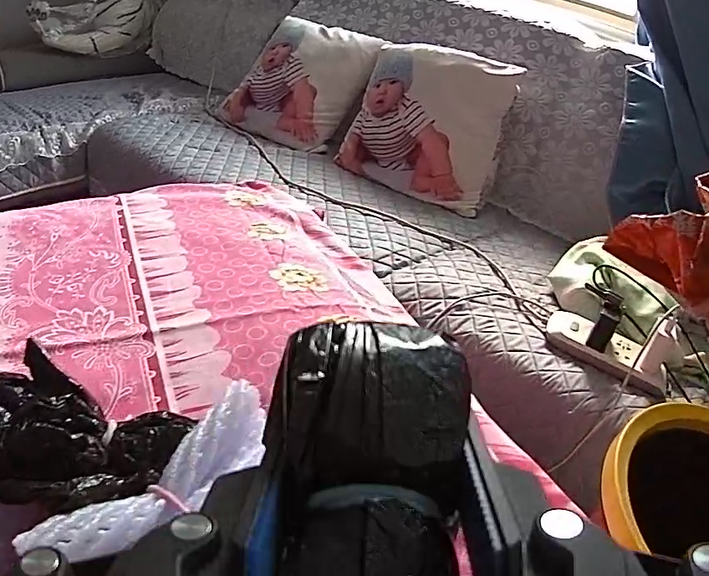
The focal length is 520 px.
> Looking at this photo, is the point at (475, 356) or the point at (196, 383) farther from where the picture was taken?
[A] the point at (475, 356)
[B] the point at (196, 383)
A
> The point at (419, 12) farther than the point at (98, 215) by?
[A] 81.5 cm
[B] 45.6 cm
A
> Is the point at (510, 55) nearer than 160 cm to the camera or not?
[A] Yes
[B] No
A
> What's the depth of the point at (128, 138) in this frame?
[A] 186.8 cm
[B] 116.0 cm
B
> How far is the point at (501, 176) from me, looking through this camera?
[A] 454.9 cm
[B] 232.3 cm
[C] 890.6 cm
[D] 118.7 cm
D
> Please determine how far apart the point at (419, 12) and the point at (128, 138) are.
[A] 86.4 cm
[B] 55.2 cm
A
